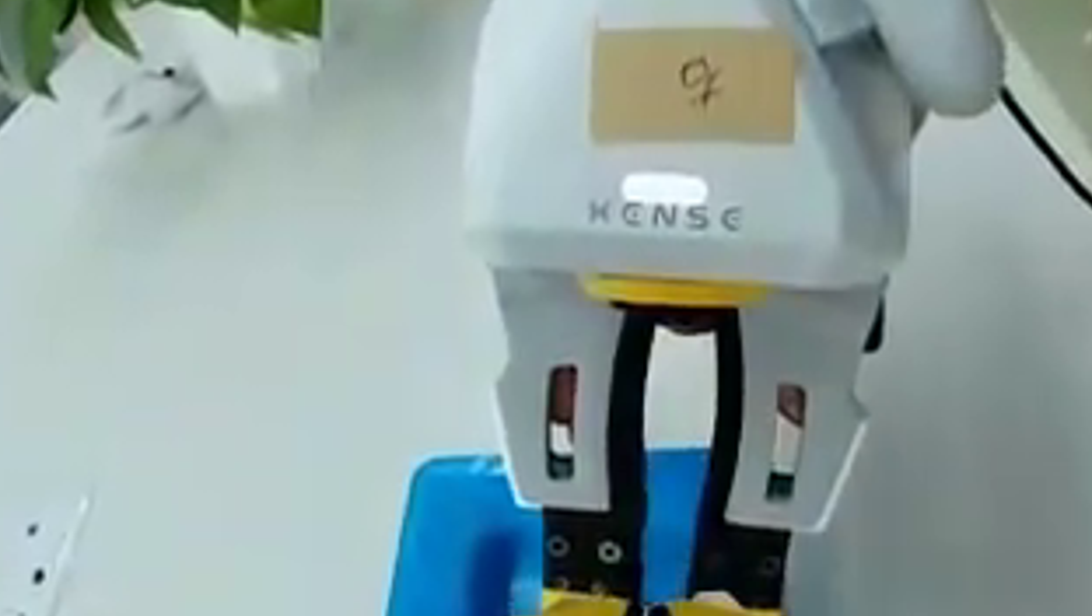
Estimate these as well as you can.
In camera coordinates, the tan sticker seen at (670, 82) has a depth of 90 millimetres.
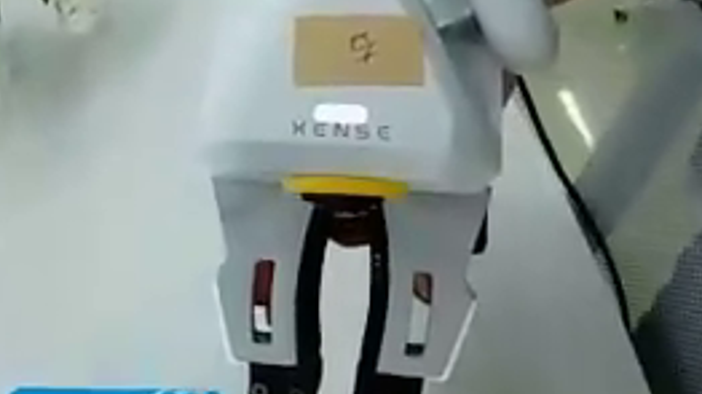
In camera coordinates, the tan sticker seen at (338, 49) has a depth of 109 millimetres.
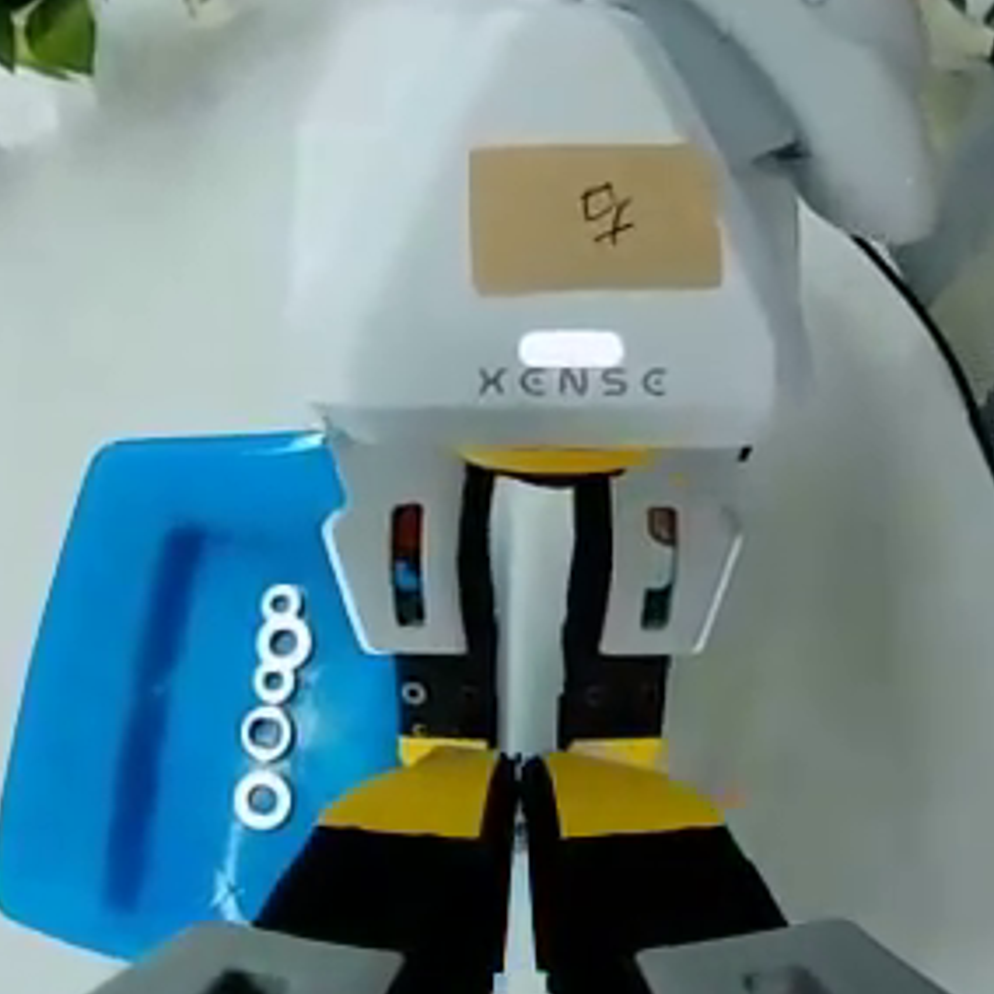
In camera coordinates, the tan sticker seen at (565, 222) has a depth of 71 millimetres.
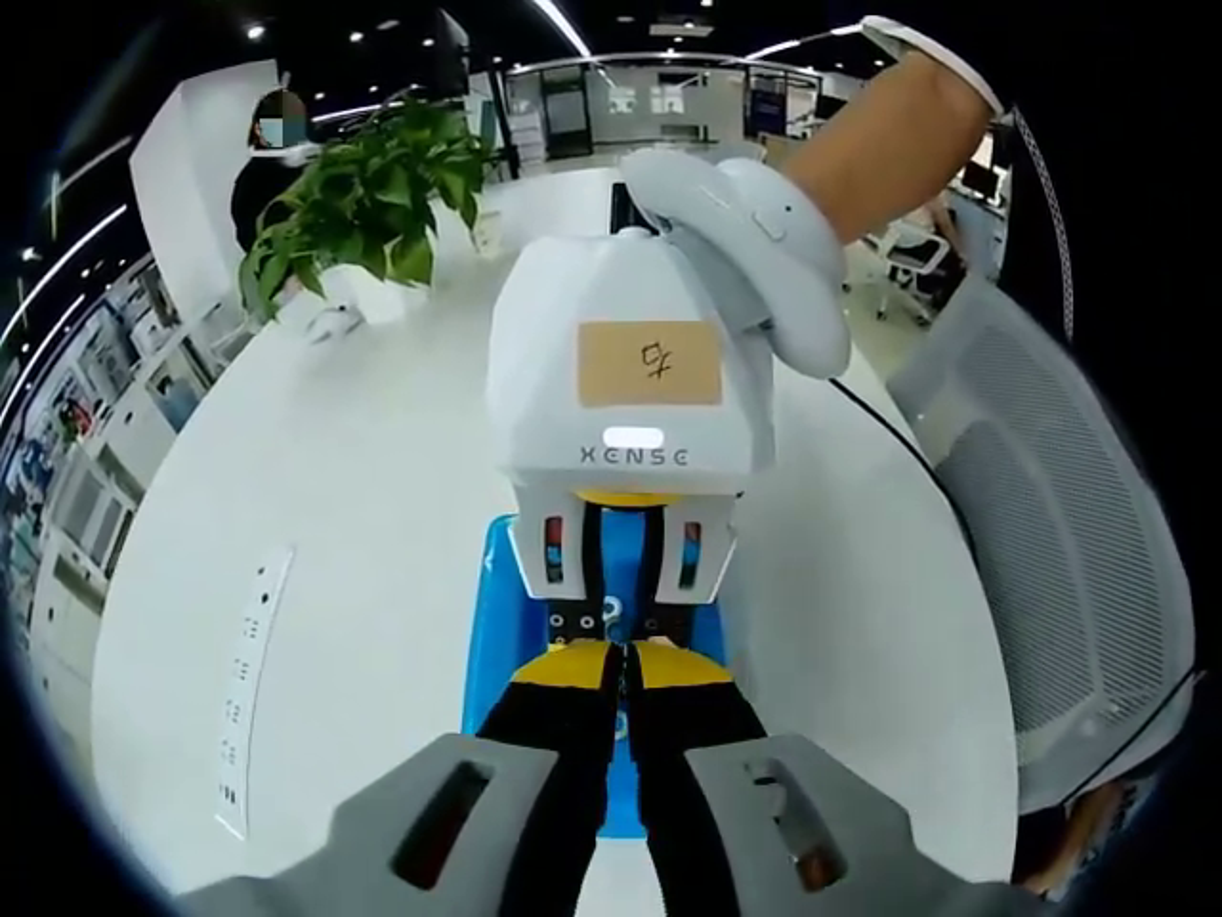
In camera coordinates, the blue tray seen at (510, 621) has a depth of 212 millimetres.
